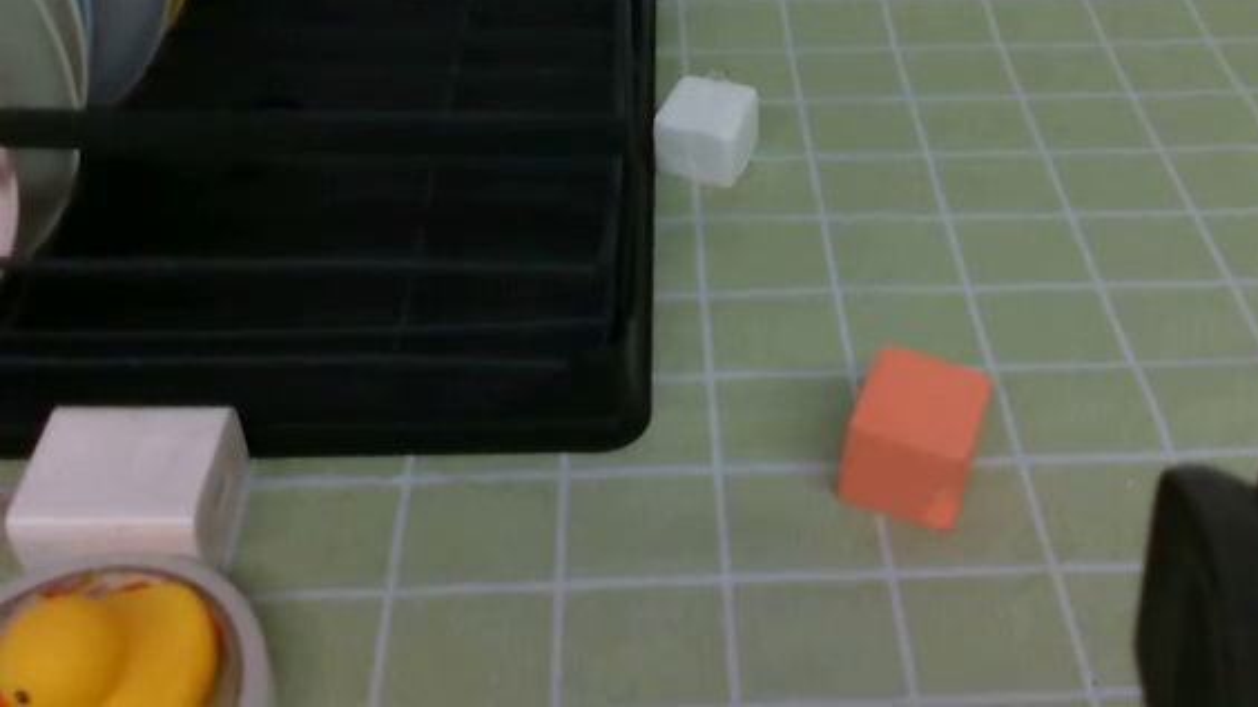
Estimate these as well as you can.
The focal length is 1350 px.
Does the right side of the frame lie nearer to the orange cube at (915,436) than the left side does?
yes
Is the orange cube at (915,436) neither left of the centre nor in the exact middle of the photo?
yes
